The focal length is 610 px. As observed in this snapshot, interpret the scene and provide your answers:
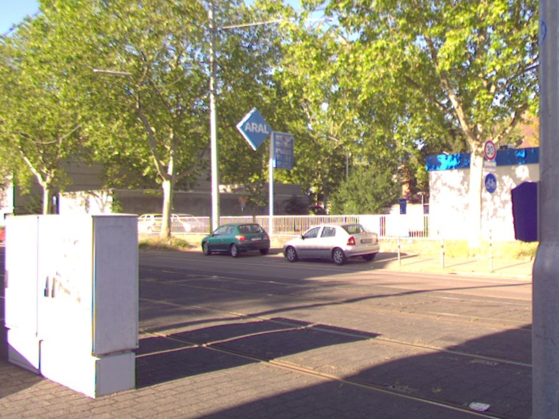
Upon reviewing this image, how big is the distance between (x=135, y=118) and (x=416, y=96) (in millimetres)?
20114

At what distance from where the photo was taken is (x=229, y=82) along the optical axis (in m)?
34.4

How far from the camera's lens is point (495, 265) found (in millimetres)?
18214

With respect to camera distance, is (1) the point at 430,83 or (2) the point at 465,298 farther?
(1) the point at 430,83

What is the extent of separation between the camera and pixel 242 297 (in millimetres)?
11079

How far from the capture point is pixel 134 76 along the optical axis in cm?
3235

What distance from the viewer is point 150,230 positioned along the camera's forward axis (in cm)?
4129

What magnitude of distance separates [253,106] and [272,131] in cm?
260

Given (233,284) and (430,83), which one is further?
(430,83)

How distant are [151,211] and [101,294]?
4586 cm

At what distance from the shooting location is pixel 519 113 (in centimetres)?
1901

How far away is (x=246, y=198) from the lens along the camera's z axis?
52310 mm

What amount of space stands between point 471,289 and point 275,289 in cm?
389

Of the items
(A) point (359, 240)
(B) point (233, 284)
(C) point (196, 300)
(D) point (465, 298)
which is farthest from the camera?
(A) point (359, 240)

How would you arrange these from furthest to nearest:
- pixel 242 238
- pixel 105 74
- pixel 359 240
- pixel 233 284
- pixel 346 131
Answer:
1. pixel 346 131
2. pixel 105 74
3. pixel 242 238
4. pixel 359 240
5. pixel 233 284

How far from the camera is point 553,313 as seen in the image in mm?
8097

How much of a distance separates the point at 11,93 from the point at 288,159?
20.2 m

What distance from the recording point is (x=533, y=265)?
17.4 m

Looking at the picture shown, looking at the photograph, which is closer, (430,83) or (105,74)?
(430,83)

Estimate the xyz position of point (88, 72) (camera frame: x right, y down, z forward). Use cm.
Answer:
(-856, -614, 3032)

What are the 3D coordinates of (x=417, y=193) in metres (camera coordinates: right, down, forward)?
(16.39, -1.77, 70.60)

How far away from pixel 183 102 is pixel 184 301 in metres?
29.2

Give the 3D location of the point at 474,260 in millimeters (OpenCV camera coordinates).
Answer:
(6585, 1682, 19808)
